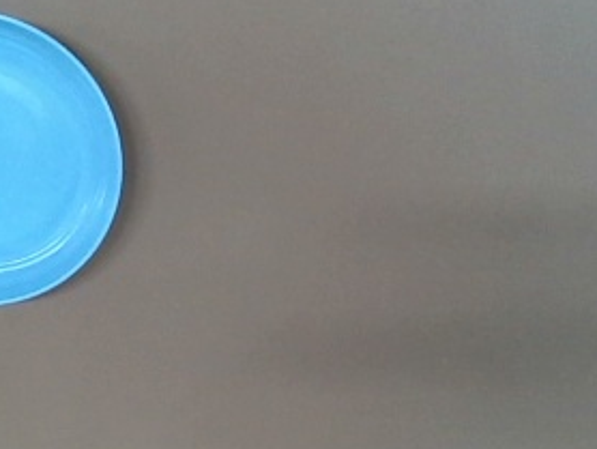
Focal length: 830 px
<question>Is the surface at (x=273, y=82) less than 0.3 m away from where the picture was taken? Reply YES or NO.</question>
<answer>NO</answer>
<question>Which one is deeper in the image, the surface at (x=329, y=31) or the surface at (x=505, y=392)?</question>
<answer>The surface at (x=505, y=392)</answer>
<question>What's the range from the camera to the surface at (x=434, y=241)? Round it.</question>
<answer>About 0.61 m</answer>
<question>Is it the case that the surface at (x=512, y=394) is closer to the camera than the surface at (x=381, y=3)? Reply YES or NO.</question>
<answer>NO</answer>
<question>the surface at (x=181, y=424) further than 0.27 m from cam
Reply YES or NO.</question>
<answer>YES</answer>
